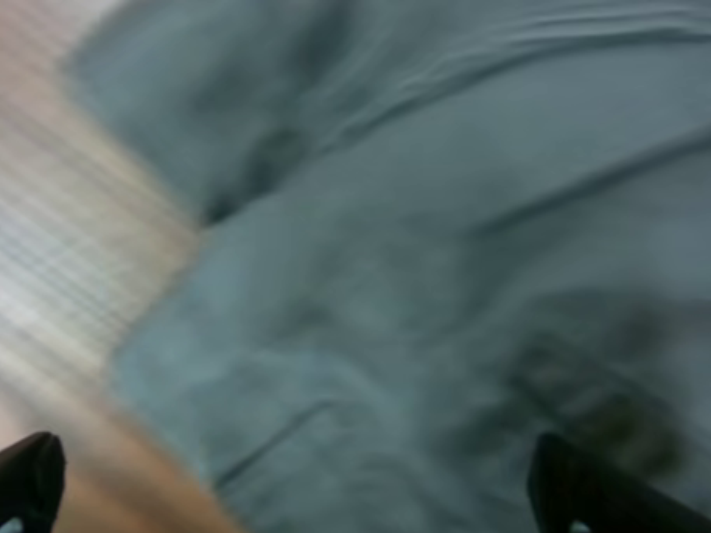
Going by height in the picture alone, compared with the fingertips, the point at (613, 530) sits lower.
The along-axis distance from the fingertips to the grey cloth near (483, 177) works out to 83 mm.
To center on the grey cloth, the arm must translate right.
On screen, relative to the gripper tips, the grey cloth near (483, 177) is higher.
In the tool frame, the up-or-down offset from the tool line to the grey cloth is 32 mm up.
